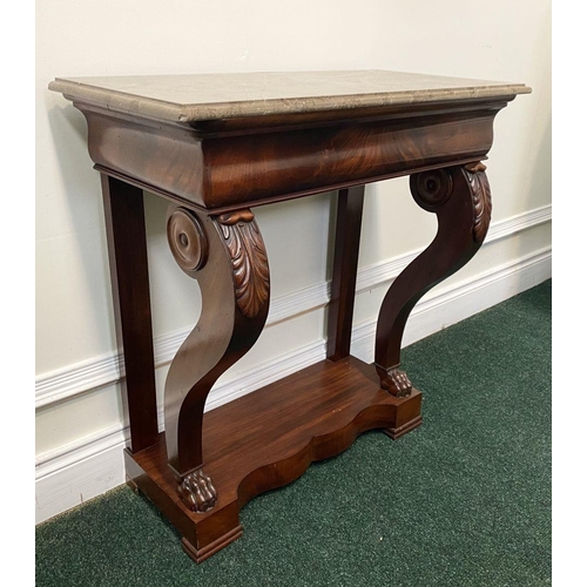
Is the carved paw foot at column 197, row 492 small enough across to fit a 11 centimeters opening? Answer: yep
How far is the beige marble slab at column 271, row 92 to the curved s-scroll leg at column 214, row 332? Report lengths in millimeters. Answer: 422 millimeters
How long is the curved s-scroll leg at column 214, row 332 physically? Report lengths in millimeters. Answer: 505 millimeters
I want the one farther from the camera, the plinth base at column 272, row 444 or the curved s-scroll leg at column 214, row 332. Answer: the plinth base
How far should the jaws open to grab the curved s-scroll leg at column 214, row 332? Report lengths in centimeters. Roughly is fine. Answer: 11 centimeters
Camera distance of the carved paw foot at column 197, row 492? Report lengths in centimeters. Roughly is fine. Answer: 177 centimeters
